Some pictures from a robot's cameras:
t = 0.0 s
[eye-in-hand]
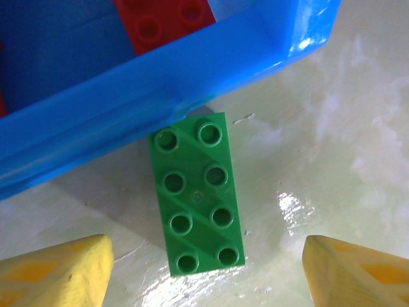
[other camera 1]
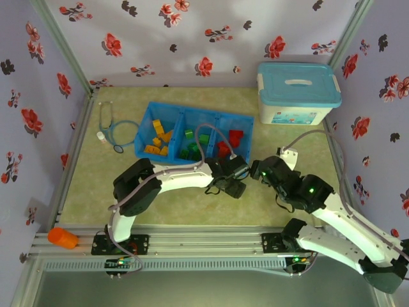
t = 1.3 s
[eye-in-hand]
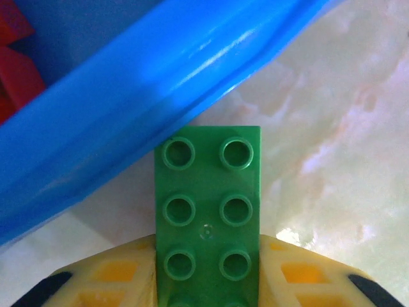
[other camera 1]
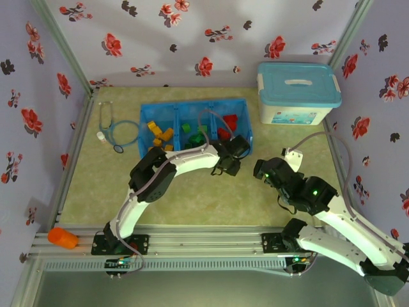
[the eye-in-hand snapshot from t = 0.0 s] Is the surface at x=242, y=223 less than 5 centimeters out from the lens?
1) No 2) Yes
1
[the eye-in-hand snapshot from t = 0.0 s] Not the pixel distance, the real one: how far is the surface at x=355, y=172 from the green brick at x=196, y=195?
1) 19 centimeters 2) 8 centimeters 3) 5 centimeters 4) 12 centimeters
2
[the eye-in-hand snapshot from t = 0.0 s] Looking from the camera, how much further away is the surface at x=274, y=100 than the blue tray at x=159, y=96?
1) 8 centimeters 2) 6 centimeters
2
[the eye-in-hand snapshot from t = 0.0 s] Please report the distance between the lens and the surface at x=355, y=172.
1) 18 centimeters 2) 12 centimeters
2
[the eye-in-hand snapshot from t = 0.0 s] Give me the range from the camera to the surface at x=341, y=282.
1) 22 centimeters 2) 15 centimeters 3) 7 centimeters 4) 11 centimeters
3
